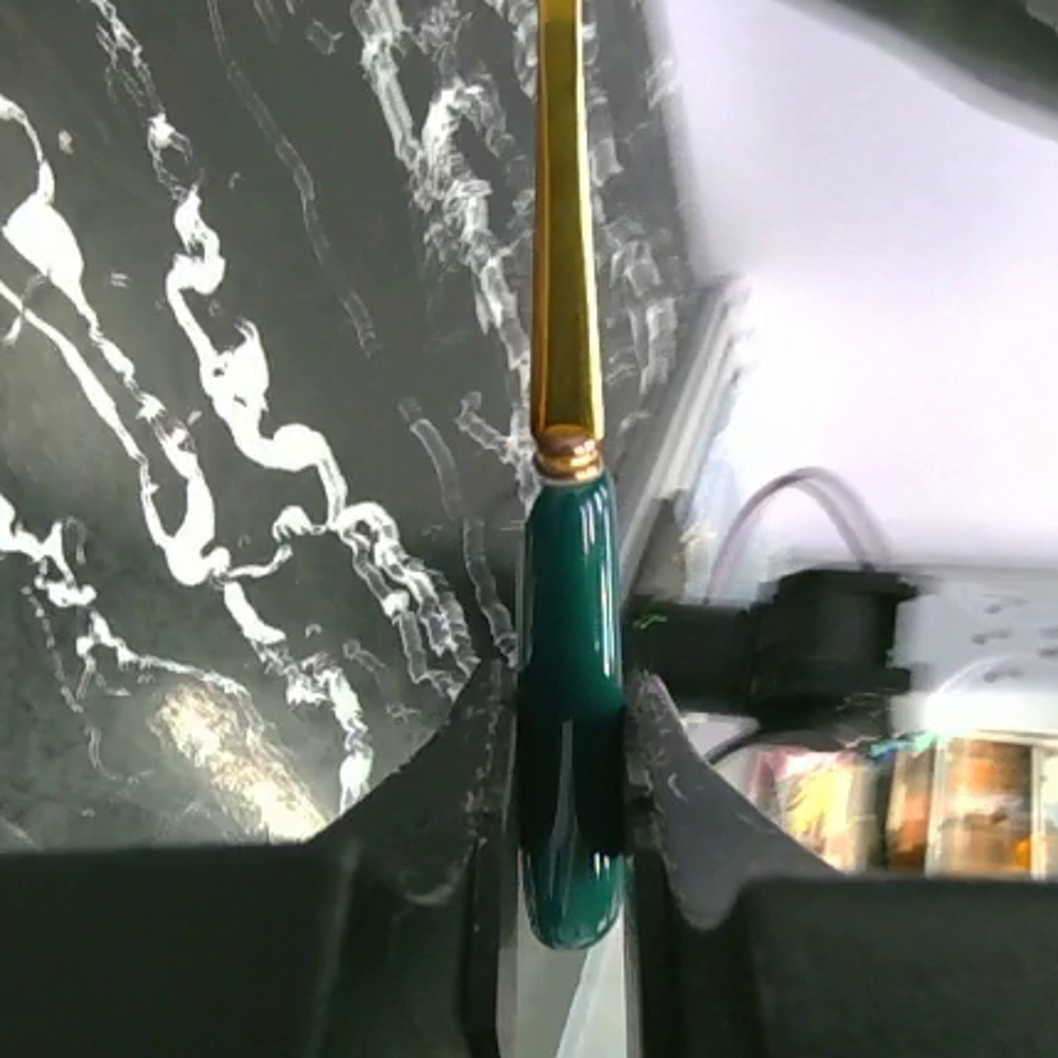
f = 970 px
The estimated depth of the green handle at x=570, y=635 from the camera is 12 centimeters.
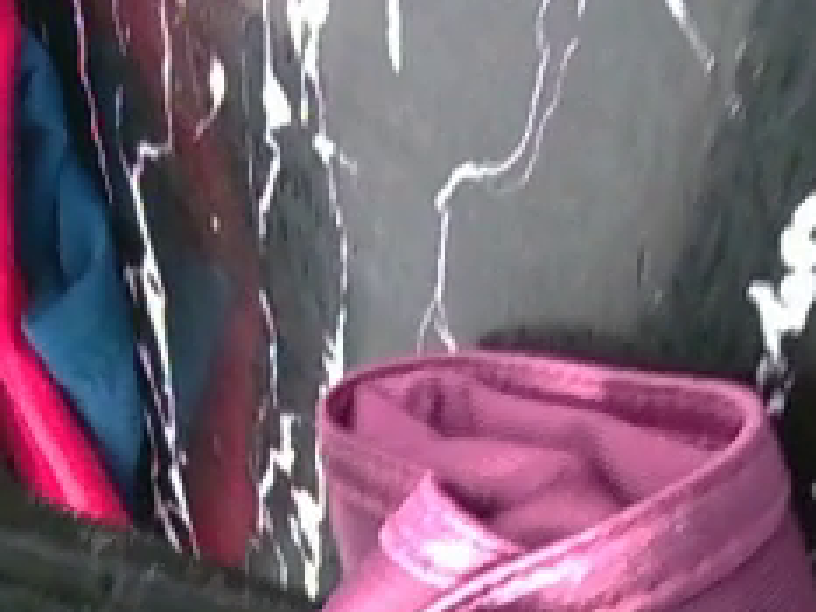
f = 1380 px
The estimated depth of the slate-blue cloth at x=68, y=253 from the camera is 28 centimeters.
